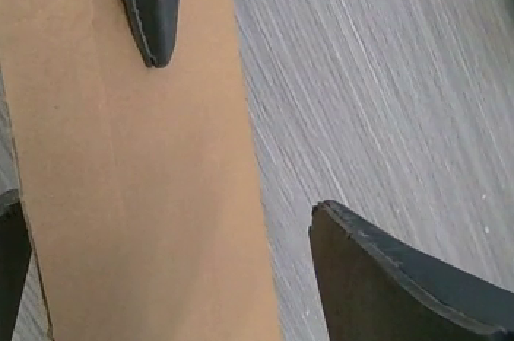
How far should I advance the hand so its fingertips are level with the shallow brown cardboard tray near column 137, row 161 in inches?
around 0.5 inches
